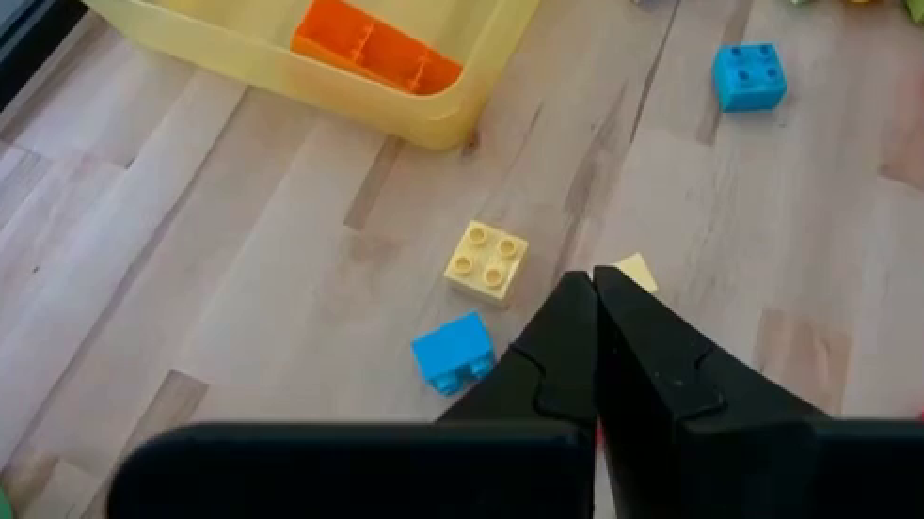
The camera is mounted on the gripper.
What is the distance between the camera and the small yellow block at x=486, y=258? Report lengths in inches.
about 11.6 in
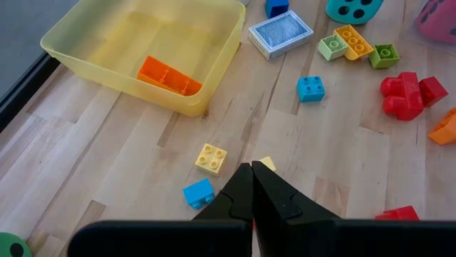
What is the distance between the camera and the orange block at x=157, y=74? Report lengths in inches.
about 12.3 in
